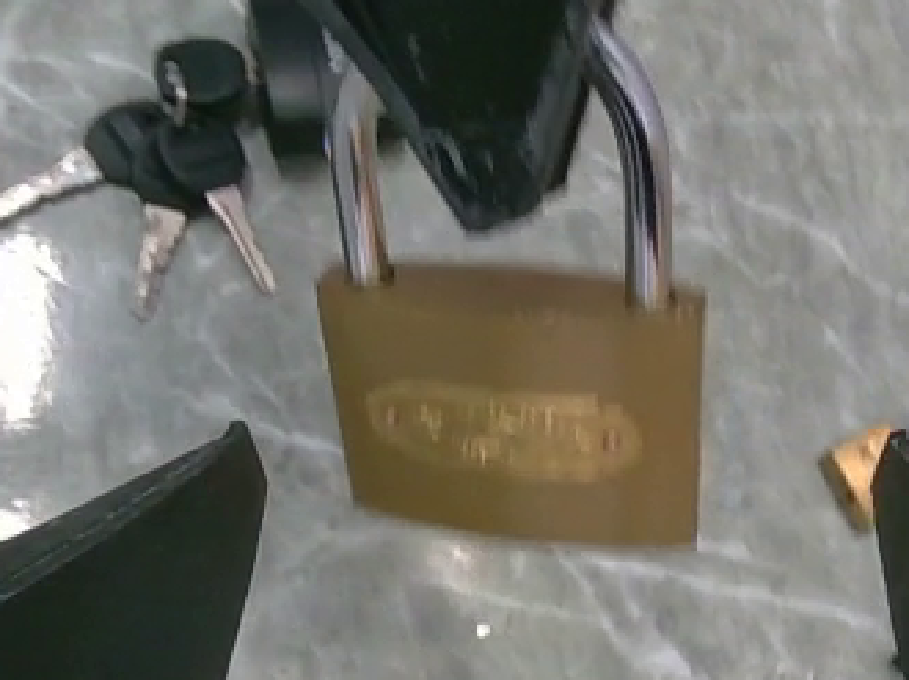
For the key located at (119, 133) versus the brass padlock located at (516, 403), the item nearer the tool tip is the brass padlock.
